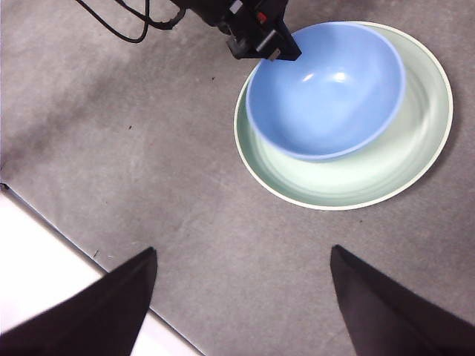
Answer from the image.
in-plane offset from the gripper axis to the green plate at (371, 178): right: 119 mm / down: 42 mm
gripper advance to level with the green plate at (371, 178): 186 mm
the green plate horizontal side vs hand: right
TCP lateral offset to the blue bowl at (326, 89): right: 89 mm
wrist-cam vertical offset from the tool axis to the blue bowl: up: 30 mm
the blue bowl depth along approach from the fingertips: 267 mm
